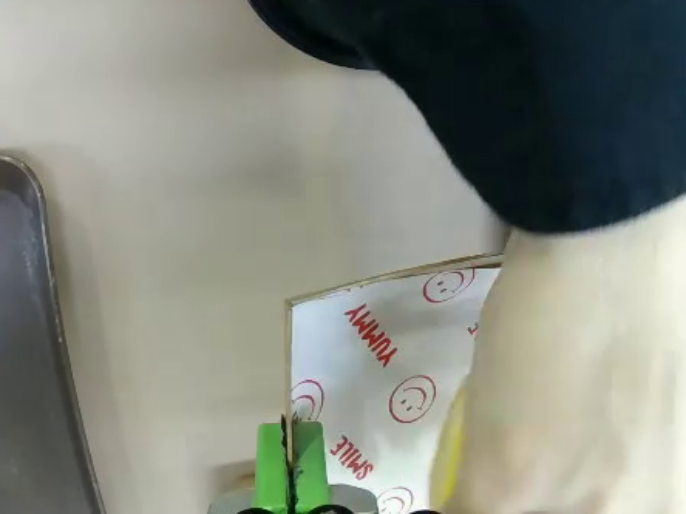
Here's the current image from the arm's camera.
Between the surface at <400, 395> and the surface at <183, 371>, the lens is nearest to the surface at <400, 395>.
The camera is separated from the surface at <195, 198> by 32 centimetres.
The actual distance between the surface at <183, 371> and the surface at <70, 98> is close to 18 centimetres.
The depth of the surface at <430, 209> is 35 centimetres.
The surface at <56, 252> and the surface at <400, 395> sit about 24 centimetres from each other.
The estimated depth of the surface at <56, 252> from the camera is 30 centimetres.
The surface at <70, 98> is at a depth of 29 centimetres.
